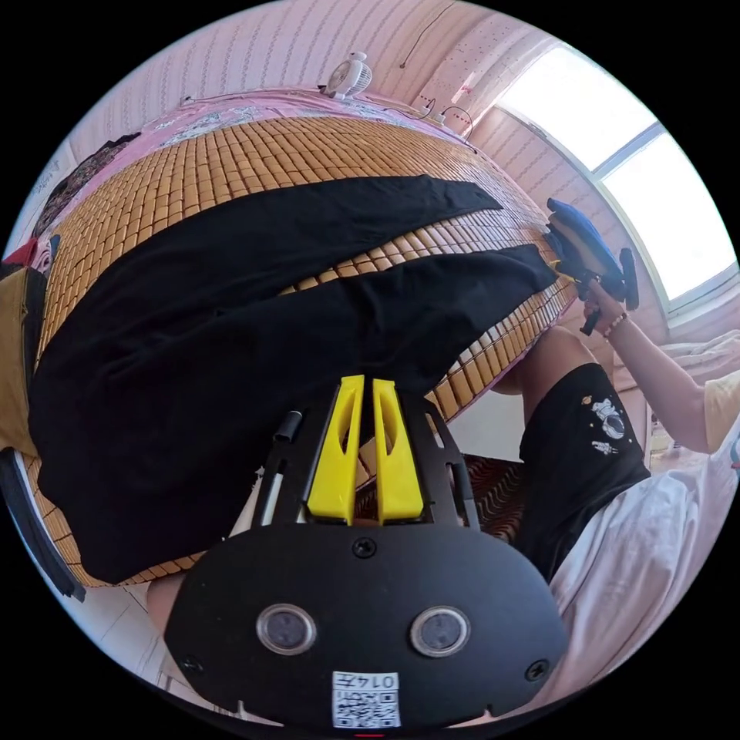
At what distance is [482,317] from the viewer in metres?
0.259

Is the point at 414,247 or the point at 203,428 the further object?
the point at 414,247

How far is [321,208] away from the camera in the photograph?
23.4 centimetres

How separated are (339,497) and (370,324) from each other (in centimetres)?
16.9

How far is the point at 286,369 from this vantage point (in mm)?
183

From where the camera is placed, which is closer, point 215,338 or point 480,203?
point 215,338

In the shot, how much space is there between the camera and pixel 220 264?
0.176 meters

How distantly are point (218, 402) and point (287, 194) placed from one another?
282 mm

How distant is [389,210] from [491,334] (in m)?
0.239

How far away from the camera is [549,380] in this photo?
12.45 inches

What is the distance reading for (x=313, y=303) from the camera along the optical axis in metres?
0.190

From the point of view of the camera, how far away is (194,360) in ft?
0.496

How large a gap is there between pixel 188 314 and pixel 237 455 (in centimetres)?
14.0

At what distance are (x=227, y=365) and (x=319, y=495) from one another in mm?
156

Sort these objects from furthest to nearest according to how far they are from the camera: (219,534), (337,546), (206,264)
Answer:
(206,264), (219,534), (337,546)

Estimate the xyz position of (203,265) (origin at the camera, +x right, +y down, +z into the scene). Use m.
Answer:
(-0.179, -0.118, 0.169)

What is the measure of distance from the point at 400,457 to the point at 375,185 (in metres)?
0.408

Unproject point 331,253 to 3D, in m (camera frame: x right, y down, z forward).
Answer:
(-0.047, -0.143, 0.223)

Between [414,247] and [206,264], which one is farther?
[414,247]

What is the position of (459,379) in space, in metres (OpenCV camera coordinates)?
(0.101, 0.002, 0.240)

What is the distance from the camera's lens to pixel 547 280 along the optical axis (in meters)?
0.374

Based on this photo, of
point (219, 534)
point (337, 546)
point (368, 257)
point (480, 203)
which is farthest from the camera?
point (480, 203)

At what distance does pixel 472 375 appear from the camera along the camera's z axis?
0.248 metres
